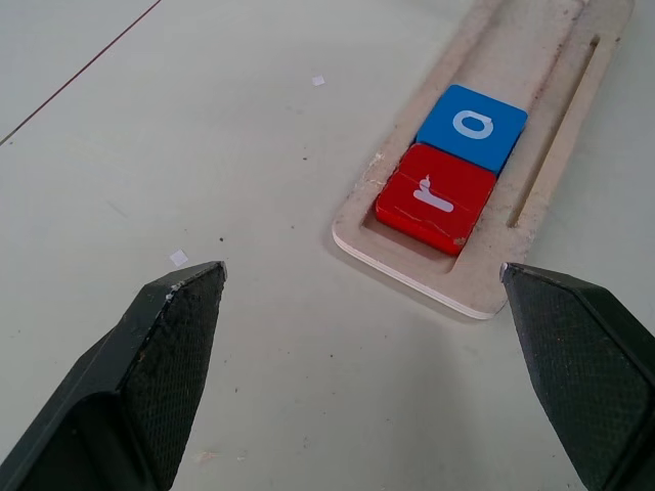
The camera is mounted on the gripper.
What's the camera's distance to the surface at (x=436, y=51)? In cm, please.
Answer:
Approximately 17.6 centimeters.
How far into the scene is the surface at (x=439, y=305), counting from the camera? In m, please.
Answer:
It's about 0.125 meters away.
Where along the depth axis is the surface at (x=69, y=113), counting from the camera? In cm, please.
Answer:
16.7 centimeters, roughly.
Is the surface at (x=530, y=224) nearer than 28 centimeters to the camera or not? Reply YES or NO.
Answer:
YES
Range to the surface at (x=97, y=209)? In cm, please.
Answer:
14.6 centimeters, roughly.
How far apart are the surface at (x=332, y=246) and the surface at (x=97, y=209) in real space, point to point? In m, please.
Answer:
The distance is about 0.087 meters.
